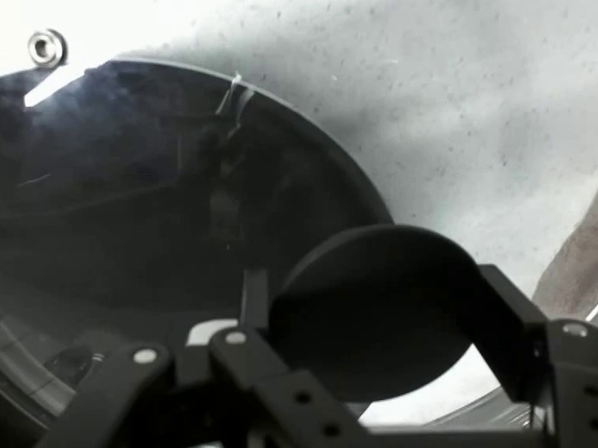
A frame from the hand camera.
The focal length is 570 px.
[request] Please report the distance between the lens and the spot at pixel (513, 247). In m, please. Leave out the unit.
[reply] 0.375
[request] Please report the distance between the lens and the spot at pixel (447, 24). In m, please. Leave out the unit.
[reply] 0.297
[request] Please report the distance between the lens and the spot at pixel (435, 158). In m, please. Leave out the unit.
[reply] 0.333
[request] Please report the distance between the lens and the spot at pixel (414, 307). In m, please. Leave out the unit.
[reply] 0.158
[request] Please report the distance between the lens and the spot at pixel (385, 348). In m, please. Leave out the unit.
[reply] 0.161
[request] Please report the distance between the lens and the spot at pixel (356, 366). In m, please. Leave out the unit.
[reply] 0.161
